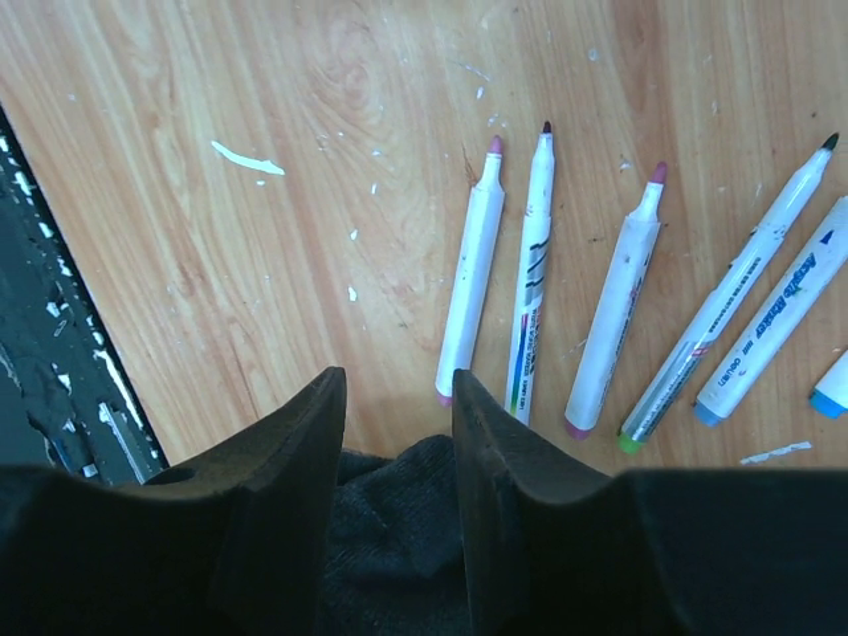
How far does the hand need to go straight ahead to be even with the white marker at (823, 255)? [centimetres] 4.6
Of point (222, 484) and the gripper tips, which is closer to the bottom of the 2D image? point (222, 484)
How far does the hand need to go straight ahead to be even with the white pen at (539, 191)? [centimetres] 7.3
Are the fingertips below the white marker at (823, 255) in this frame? yes
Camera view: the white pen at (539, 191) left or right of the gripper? right
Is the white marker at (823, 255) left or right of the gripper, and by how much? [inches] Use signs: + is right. 5.6
